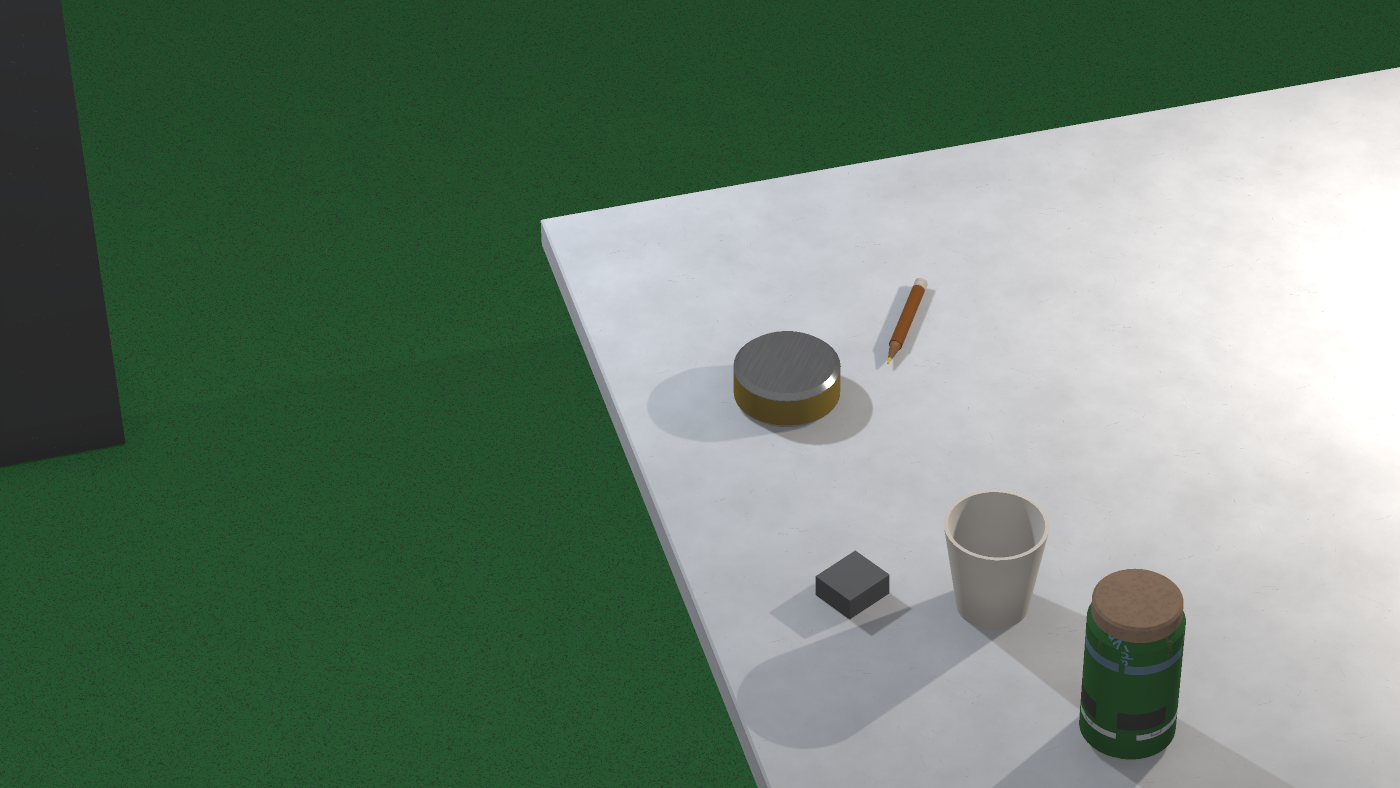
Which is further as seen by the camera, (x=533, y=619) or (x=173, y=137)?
(x=173, y=137)

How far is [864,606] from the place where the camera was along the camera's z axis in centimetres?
285.3

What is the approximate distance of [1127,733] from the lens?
2.71 metres

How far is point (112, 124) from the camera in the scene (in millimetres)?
4541

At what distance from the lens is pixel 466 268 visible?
14.178 ft

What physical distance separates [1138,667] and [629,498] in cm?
140.9

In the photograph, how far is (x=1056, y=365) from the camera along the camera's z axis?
3.07 m

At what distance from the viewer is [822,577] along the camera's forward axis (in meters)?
2.85

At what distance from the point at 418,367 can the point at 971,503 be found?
1.45 meters

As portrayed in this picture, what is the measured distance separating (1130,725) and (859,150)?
1.86 metres

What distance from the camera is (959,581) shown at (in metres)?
2.82

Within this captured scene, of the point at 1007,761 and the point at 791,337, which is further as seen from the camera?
the point at 791,337

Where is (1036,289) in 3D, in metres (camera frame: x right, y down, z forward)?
(0.277, -0.086, 3.144)

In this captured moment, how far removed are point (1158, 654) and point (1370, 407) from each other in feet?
1.49

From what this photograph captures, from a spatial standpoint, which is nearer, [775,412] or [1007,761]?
[1007,761]

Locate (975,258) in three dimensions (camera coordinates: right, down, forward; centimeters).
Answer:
(22.9, -11.3, 317.7)

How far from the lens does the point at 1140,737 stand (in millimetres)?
2711

